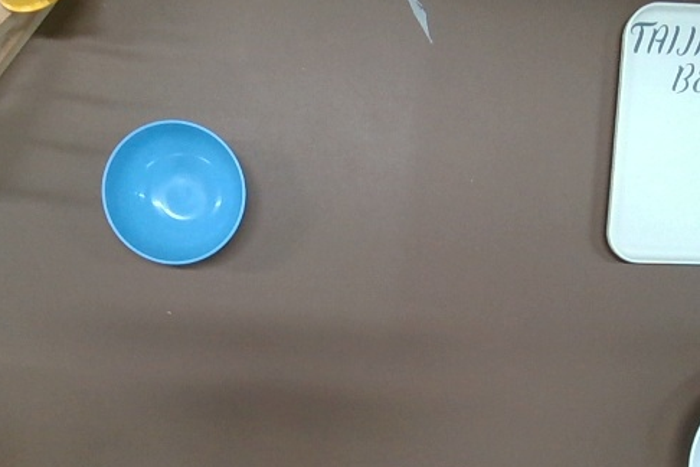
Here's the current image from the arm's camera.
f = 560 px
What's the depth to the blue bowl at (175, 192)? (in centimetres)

55.9cm

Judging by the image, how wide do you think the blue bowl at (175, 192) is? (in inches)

5.3in

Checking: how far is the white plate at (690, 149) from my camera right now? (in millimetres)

579mm

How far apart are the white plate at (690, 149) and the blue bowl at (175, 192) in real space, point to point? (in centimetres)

53.6cm

